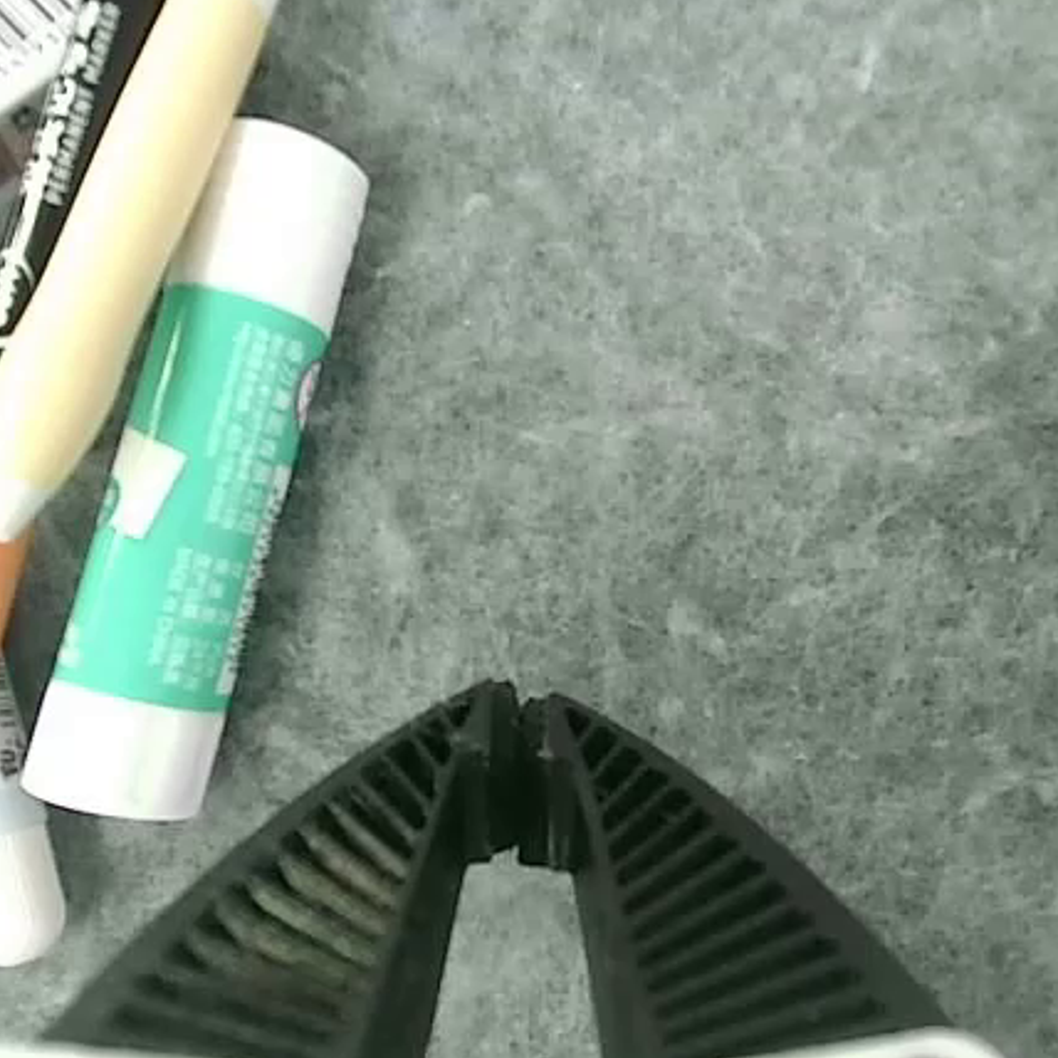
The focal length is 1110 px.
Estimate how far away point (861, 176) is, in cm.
14.5
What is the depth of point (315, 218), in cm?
13.2
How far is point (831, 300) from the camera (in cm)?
14.3
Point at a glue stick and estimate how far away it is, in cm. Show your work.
Pixel: (194, 515)
Endpoints: (104, 814), (301, 135)
Size in pixels = sqrt((301 - 104)^2 + (814 - 135)^2) = 707 px
True size ≈ 8.0 cm
Depth = focal length * true size / size in pixels = 1110 * 8.0 / 707 = 12.6 cm
